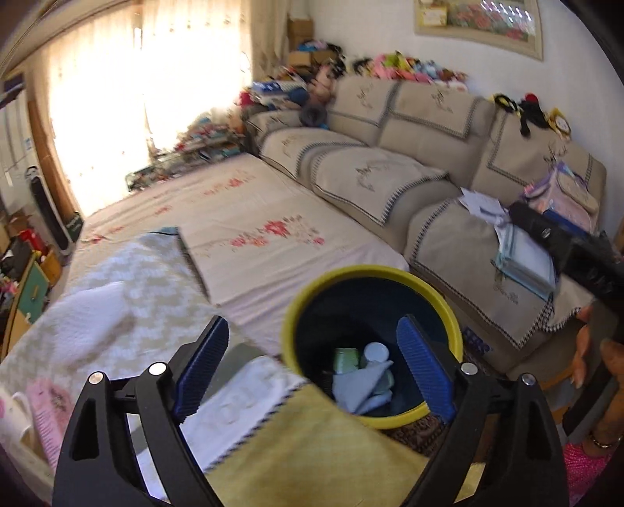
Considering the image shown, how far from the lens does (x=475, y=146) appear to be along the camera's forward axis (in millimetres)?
1001

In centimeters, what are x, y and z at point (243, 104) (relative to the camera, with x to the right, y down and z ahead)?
(-68.0, -157.1, 204.5)

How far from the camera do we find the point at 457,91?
3.297 feet

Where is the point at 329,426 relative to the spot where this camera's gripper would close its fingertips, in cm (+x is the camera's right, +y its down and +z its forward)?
(1.6, 10.1, 2.8)

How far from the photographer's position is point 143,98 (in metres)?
1.521

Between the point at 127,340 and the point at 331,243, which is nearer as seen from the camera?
the point at 127,340

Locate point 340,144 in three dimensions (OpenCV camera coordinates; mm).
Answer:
(204, -760, 1484)

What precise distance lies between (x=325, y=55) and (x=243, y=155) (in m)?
1.324

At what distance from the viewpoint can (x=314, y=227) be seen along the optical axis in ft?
4.036

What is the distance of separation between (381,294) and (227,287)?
0.728 meters

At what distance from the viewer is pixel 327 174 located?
4.167ft

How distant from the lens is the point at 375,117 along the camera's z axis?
1.494m

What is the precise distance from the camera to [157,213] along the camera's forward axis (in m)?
1.418

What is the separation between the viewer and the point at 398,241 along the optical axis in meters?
1.026

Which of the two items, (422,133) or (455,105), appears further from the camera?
(422,133)

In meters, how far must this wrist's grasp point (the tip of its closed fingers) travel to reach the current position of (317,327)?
0.228

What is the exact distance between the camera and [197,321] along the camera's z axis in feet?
0.744

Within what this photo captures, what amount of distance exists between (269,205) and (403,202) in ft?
2.586

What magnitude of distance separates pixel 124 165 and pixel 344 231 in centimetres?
230.8

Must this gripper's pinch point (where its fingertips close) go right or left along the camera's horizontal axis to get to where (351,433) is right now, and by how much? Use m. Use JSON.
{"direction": "right", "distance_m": 0.034}

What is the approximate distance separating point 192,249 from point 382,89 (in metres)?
1.668

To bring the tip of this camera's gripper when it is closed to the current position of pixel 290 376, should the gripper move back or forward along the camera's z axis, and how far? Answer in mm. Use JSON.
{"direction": "forward", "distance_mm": 63}

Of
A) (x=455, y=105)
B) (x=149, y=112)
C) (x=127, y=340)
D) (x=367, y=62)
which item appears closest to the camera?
(x=127, y=340)

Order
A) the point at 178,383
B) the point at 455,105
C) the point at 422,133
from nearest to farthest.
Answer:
the point at 178,383, the point at 455,105, the point at 422,133

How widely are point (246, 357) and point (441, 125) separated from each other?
152.2 centimetres

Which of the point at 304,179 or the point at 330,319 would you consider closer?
the point at 330,319

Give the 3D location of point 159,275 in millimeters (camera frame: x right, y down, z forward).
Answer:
(-191, 23, 261)
